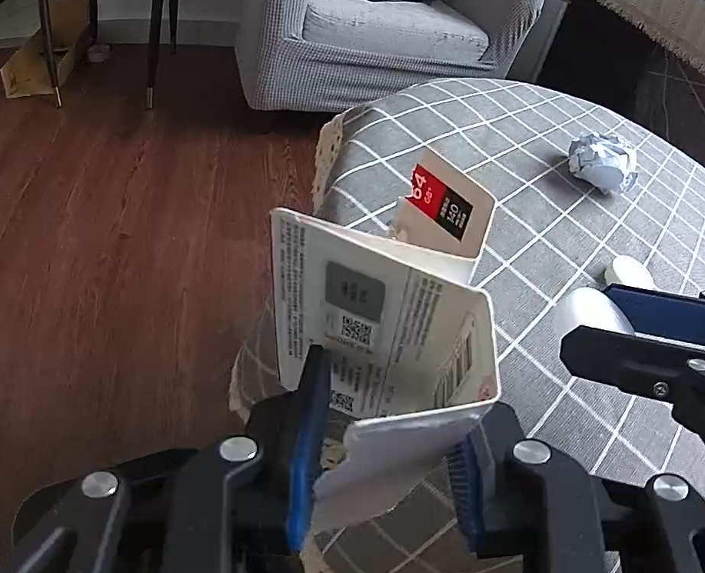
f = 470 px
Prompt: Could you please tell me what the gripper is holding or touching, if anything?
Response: The gripper is holding an opened, torn piece of white cardboard packaging with printed text and QR codes on it.

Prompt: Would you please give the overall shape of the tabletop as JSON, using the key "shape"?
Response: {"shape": "round"}

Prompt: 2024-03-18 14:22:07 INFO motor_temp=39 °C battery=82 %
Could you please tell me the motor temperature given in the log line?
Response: The motor temperature in the log line is 39 °C.

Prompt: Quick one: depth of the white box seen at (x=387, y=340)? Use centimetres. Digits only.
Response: 11.3

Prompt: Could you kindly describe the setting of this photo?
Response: It looks like a living room with a reddish-brown wood-look floor and an armchair in the background.

